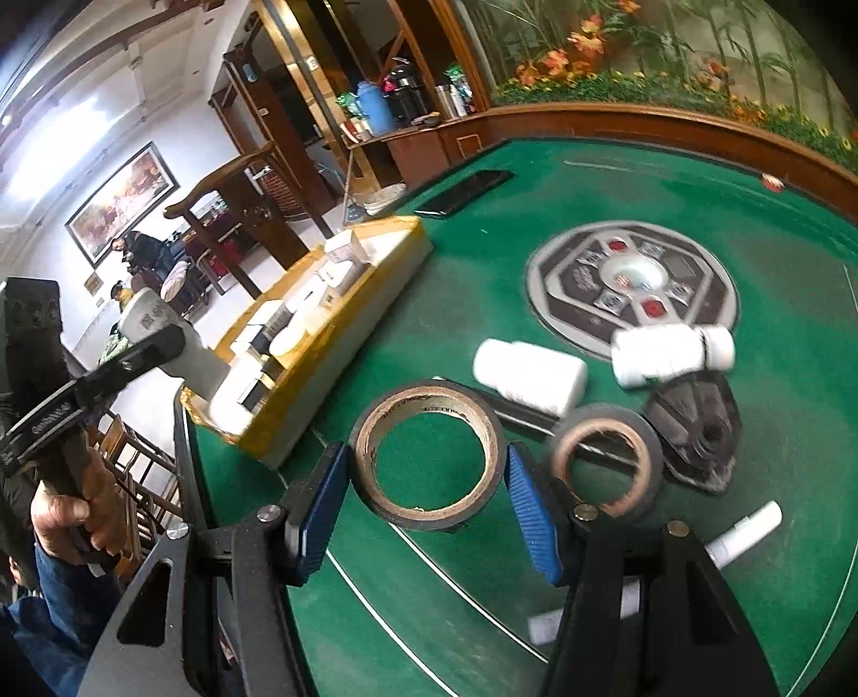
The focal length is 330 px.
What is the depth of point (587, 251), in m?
0.274
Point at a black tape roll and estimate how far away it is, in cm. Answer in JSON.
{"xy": [424, 395], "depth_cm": 12.9}
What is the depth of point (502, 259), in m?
0.308
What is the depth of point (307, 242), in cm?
297.1
